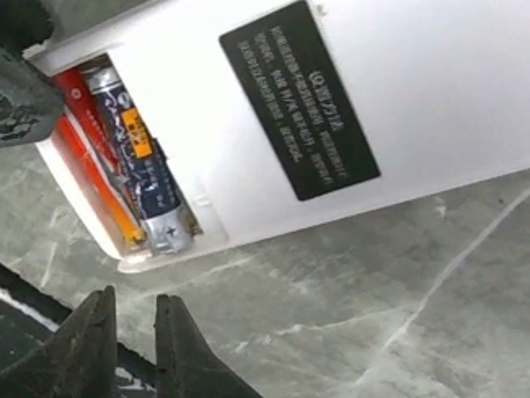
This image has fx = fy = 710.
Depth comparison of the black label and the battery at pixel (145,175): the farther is the battery.
